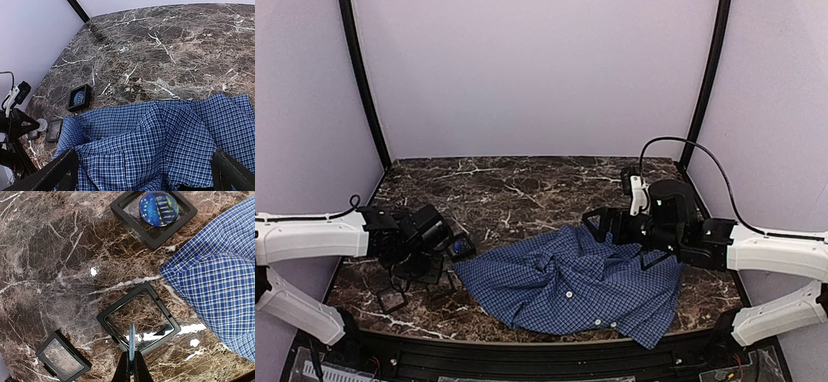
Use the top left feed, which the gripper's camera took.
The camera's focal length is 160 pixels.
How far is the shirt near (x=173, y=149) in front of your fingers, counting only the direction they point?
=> About 3 in.
